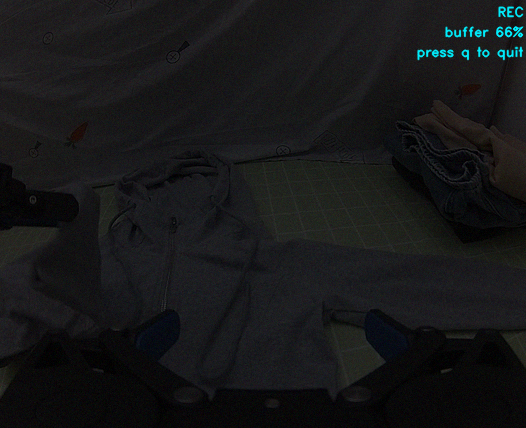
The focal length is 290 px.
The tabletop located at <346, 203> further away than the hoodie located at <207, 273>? yes
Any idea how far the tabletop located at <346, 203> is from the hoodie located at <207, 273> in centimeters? ~25.3 cm
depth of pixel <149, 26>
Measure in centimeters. ~42.6 cm
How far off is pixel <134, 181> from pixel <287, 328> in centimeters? ~41.2 cm
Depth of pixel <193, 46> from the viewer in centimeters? ~46.7 cm
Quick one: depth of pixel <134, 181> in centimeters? ~51.3 cm
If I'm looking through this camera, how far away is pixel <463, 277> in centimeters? ~30.3 cm
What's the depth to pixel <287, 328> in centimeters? ~25.0 cm
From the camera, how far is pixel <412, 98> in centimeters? ~49.6 cm
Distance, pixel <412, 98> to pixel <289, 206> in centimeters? ~34.6 cm
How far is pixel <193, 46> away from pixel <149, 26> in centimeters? ~9.8 cm
